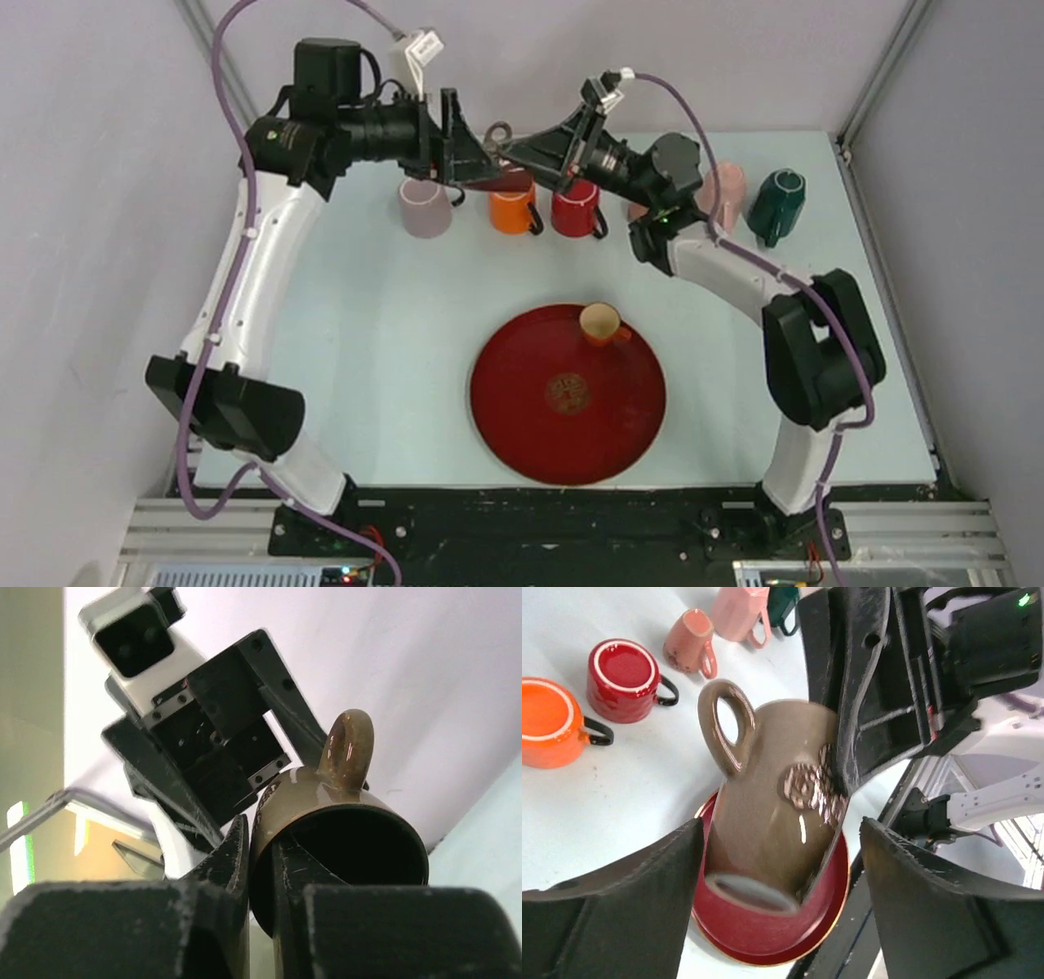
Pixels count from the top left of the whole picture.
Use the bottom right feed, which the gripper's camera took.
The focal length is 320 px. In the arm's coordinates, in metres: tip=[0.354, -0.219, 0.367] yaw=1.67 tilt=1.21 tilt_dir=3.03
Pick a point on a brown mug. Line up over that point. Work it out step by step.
Brown mug: pixel (775, 799)
Going straight down, the gripper lands at: (780, 818)
Gap right in the image ≈ -0.013 m
Gap up in the image ≈ 0.004 m
Image right, in the arm's axes = (cos(yaw), sin(yaw)) = (cos(1.67), sin(1.67)) = (-0.099, 0.995)
Image up, in the arm's axes = (-sin(yaw), cos(yaw)) = (-0.995, -0.099)
Move = gap right × image right + gap up × image up = -0.013 × (-0.099, 0.995) + 0.004 × (-0.995, -0.099) = (-0.003, -0.013) m
Goal = tip + move = (0.354, -0.219) + (-0.003, -0.013) = (0.351, -0.232) m
Length of the move = √((-0.003)² + (-0.013)²) = 0.013 m
Already lined up (within 0.02 m)? 0.013 < 0.02, so yes
